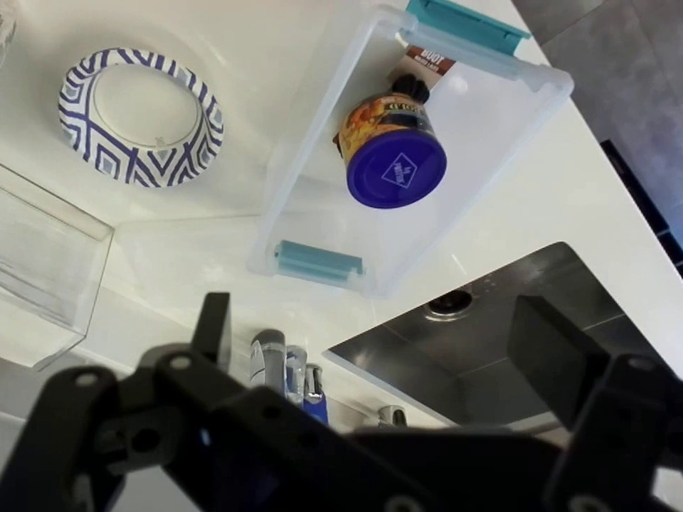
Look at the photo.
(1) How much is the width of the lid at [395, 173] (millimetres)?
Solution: 84 mm
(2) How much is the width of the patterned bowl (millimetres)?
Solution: 148 mm
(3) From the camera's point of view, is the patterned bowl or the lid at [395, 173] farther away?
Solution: the patterned bowl
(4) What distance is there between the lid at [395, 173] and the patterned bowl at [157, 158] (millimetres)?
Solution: 243 mm
